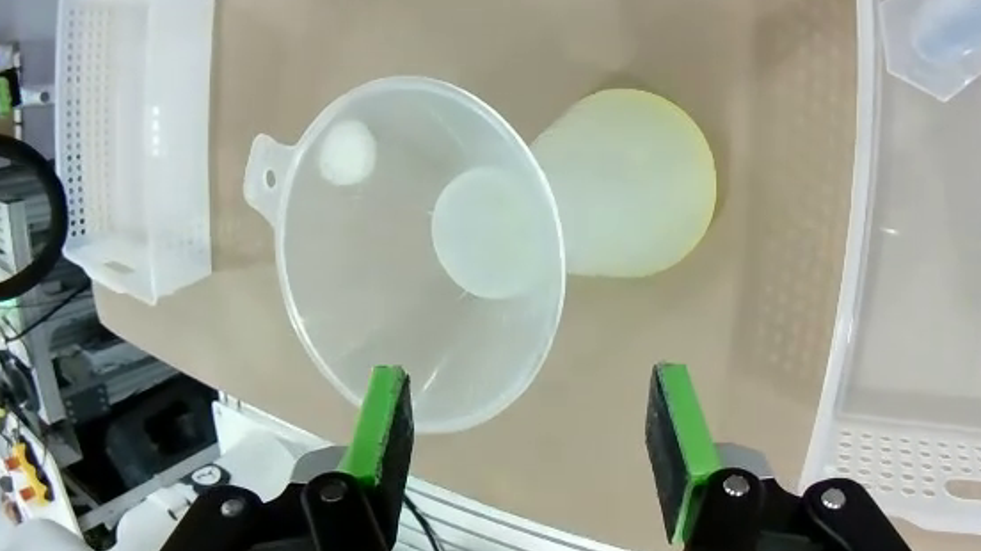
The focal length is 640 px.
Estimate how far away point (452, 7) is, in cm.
40.0
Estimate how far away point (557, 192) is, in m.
0.22
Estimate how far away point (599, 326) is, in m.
0.39
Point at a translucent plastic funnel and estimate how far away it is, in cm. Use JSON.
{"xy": [409, 207], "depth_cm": 21.8}
